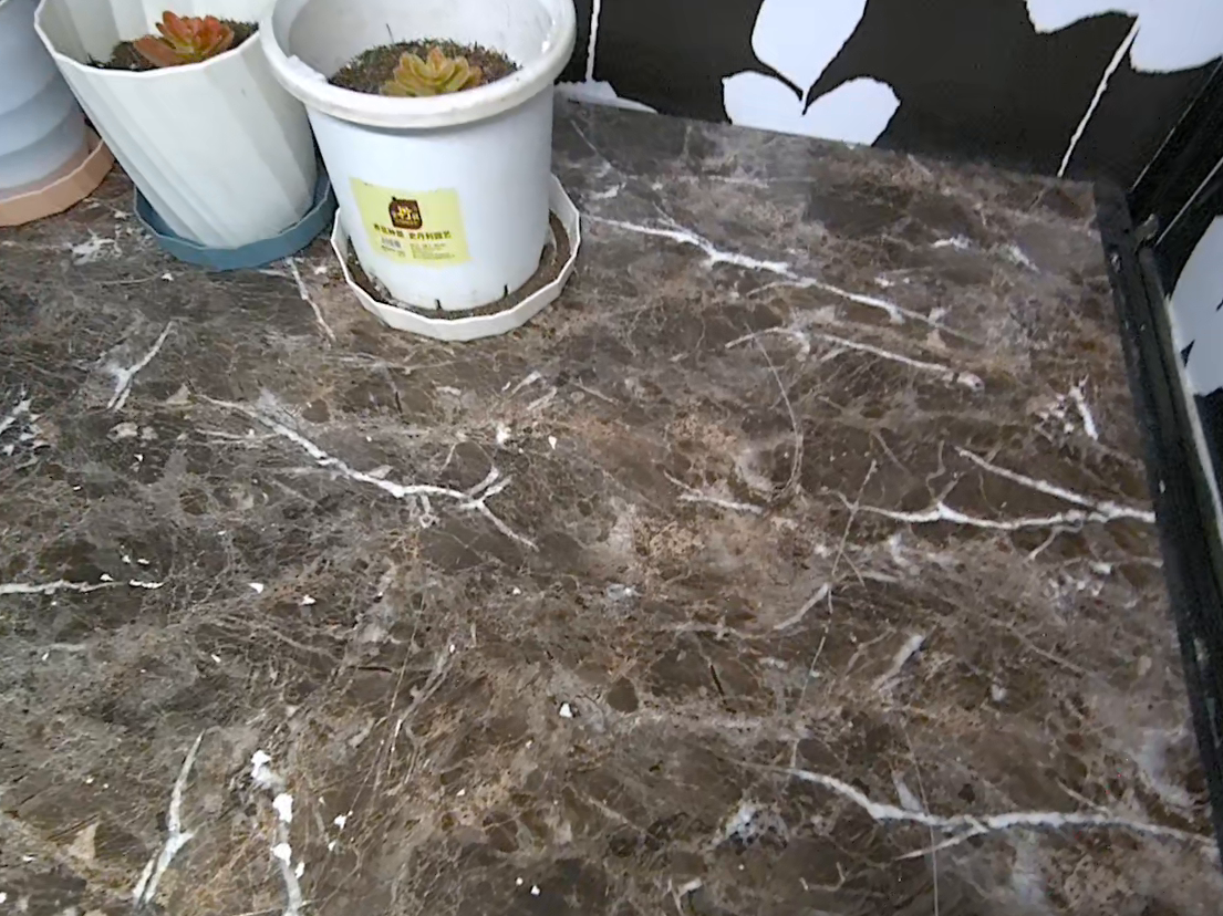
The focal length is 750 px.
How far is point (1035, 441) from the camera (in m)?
0.467
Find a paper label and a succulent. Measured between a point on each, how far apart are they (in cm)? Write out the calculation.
Paper label: at (413, 219), depth ≈ 42.8 cm
Succulent: at (192, 40), depth ≈ 45.0 cm
Difference in the image plane ≈ 17.8 cm
Depth difference = 45.0 - 42.8 = 2.2 cm
Total distance = √(difference in the image plane² + depth difference²) = √(17.8² + 2.2²) = 17.9 cm
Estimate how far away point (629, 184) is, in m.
0.566
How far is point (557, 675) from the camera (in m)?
0.384
